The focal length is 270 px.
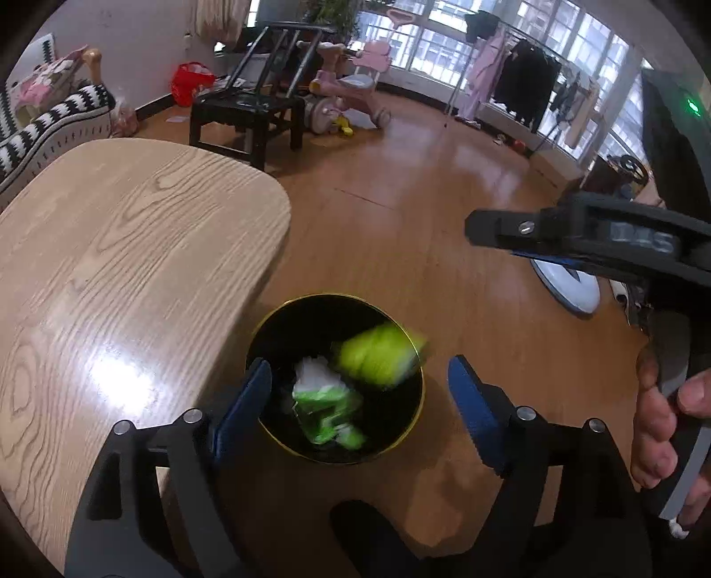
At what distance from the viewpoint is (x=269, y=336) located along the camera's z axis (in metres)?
0.379

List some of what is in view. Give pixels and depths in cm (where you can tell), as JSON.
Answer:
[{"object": "wooden table", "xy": [111, 249]}, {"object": "yellow-green snack bag", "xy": [378, 356], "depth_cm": 43.0}, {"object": "white-and-green wrapper", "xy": [325, 409]}]

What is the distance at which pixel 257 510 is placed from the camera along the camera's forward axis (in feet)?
1.243

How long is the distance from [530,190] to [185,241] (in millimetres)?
2175

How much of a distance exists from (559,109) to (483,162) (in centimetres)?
99.1

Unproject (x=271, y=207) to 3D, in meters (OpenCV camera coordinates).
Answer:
(-0.072, -0.069, 0.217)

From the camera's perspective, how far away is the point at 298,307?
0.392m

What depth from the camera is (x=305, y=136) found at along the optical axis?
125.0 centimetres

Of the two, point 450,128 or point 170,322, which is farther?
point 450,128

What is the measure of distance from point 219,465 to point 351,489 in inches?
20.91

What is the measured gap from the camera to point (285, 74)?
904 millimetres

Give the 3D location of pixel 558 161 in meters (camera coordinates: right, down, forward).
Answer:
(1.658, -1.049, 1.618)

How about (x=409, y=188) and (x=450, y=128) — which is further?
(x=450, y=128)

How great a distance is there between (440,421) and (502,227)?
58.8cm

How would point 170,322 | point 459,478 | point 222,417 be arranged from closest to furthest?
1. point 222,417
2. point 170,322
3. point 459,478

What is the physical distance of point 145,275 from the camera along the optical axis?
0.151 meters

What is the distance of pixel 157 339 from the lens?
130 mm

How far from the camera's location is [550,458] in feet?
0.170
